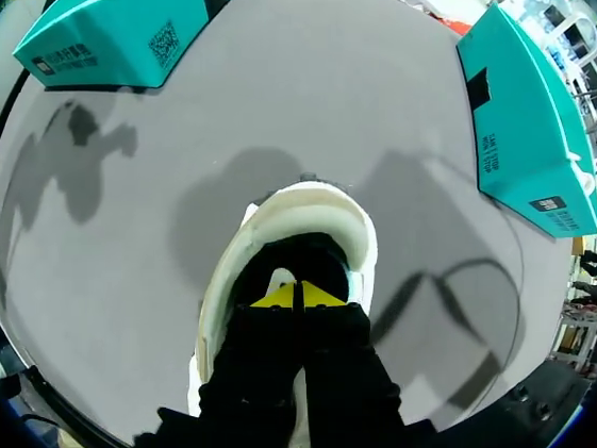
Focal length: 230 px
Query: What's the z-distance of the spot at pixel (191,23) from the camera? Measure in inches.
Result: Approx. 6.4 inches.
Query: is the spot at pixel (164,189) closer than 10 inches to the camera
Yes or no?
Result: Yes.
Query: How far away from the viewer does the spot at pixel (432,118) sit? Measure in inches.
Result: Approx. 8.4 inches.
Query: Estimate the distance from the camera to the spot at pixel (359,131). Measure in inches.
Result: Approx. 7.9 inches.
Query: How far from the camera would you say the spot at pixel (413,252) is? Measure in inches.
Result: Approx. 7.9 inches.
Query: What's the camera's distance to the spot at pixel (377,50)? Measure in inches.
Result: Approx. 8.4 inches.
